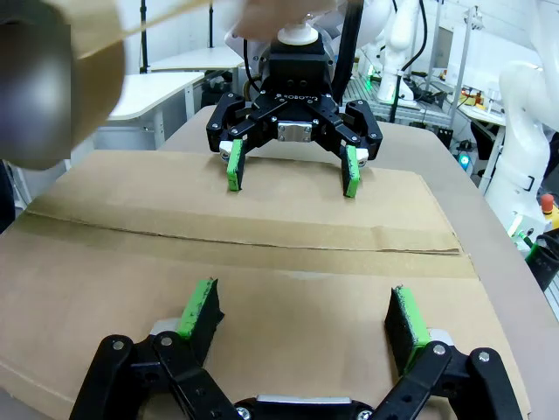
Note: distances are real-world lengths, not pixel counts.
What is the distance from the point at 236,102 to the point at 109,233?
172 mm

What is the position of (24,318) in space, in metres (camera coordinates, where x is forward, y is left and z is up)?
(0.121, 0.133, -0.054)

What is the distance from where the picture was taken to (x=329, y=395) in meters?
0.11

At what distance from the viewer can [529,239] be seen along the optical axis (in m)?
0.52

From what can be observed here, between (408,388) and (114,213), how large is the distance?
21.0 cm

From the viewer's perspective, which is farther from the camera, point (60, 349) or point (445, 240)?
point (445, 240)

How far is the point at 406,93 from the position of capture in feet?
4.80

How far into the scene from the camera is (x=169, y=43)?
2.15 m

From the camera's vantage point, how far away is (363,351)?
126 millimetres

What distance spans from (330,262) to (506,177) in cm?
55.1

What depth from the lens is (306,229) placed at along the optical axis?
0.20m

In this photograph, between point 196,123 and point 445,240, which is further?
point 196,123

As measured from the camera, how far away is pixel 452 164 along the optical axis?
0.56 m

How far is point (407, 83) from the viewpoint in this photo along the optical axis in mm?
1589

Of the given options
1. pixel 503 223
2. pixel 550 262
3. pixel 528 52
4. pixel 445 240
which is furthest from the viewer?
pixel 528 52

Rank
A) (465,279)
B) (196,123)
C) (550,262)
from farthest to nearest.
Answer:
1. (196,123)
2. (550,262)
3. (465,279)

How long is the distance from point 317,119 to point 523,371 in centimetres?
31.1

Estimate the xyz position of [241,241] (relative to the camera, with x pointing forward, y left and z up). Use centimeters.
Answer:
(19.2, 2.3, -1.7)

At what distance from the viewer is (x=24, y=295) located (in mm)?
134

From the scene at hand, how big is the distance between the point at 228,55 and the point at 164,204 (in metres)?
1.89

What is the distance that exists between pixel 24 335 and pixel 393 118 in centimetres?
160.1

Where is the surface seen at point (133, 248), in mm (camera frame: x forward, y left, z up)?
(174, 87, -20)

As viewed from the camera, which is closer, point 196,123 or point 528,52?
point 196,123
